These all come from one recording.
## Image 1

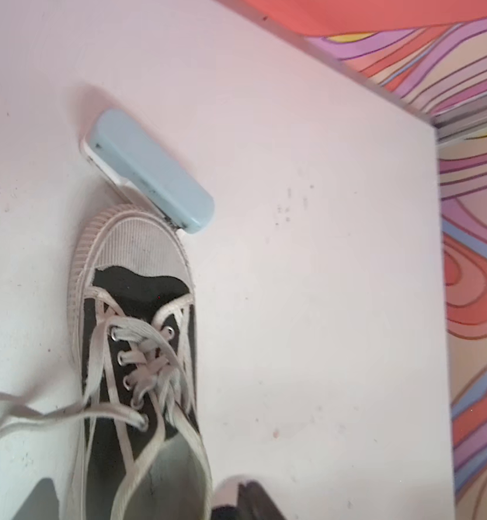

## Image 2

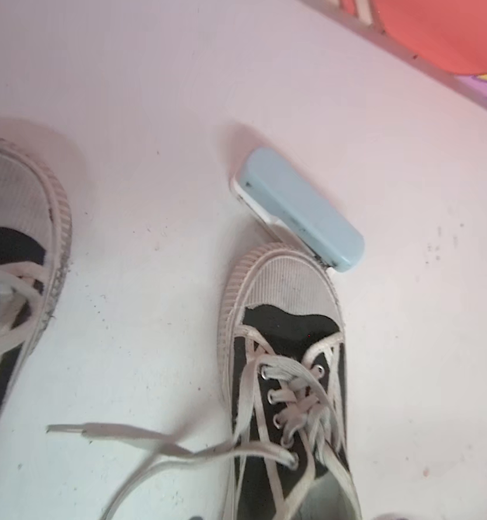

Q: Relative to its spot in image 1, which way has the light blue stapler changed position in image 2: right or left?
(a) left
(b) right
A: (b) right
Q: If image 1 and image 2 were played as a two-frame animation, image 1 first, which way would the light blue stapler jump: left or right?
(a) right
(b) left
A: (a) right
